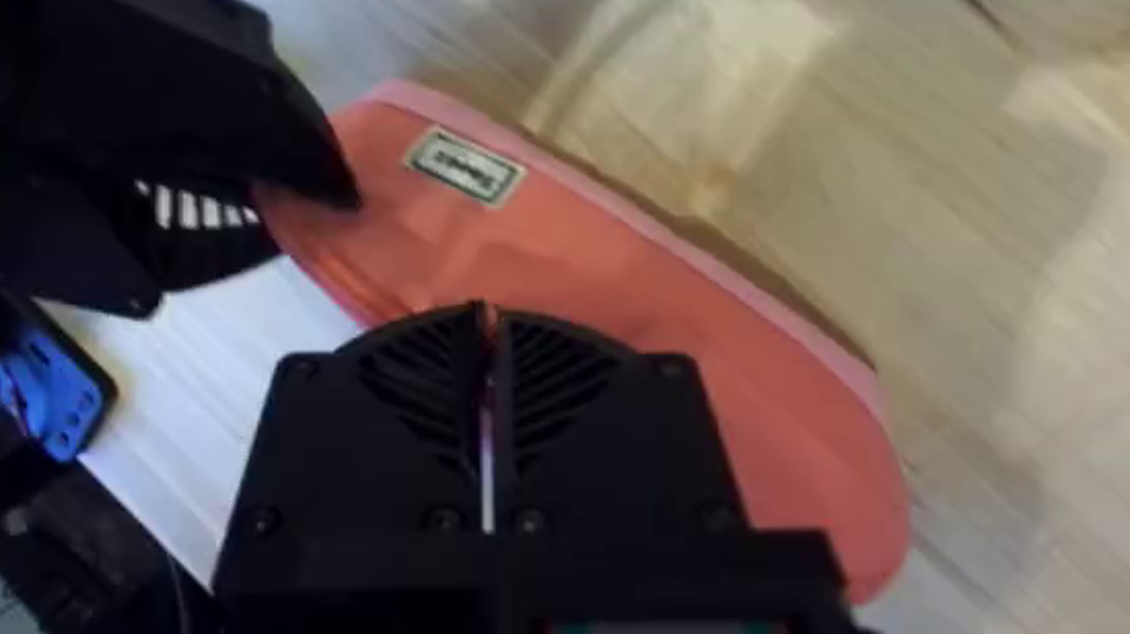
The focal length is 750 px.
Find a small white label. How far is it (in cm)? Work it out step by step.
Position in the image: (455, 165)
Edges: (418, 144), (513, 189)
Apparent size = √((513 − 418)² + (189 − 144)²) = 105 px
Real size ≈ 3.6 cm
Distance from the camera = focal length × real size ÷ apparent size = 750 × 3.6 ÷ 105 = 25.7 cm
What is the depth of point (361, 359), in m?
0.166
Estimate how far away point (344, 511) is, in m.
0.128
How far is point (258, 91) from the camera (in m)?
0.180
